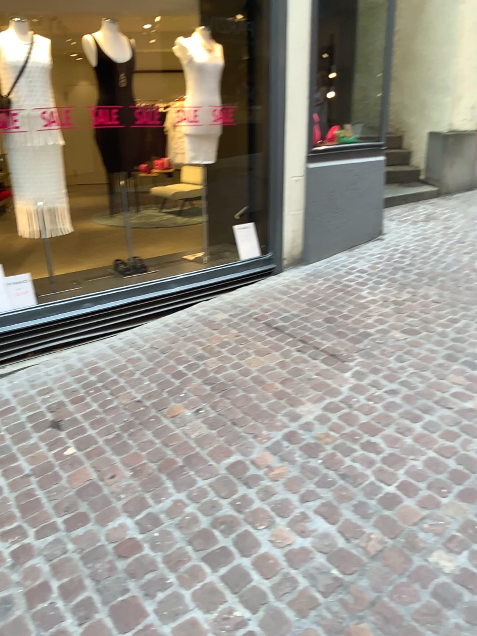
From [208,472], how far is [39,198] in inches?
84.3

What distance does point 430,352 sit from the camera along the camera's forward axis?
310 cm

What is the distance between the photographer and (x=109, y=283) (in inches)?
154

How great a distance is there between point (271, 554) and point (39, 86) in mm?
2899

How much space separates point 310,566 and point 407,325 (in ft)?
6.53

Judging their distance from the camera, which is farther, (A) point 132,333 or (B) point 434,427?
(A) point 132,333

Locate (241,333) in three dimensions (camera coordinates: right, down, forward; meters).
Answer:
(0.02, 0.15, 3.52)

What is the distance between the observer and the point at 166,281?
4.07 m

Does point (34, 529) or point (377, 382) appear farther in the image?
point (377, 382)

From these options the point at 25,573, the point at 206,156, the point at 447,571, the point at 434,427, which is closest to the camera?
the point at 447,571

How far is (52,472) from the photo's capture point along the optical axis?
2.38 meters

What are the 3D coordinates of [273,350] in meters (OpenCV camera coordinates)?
(0.22, 0.24, 3.27)

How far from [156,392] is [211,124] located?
2.20 metres

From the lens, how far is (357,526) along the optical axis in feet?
6.47

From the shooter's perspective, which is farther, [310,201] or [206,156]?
[310,201]

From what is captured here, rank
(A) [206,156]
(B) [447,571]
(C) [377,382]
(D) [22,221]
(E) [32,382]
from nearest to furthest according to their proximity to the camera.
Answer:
(B) [447,571], (C) [377,382], (E) [32,382], (D) [22,221], (A) [206,156]

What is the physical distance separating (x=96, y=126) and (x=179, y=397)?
1.92 meters

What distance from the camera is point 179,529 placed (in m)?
2.02

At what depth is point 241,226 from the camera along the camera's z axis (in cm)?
455

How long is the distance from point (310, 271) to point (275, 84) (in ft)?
4.96

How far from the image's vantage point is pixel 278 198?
4402 mm

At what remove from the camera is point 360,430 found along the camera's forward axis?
8.18 feet

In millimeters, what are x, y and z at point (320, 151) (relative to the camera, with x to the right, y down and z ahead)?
(764, -1469, 4844)
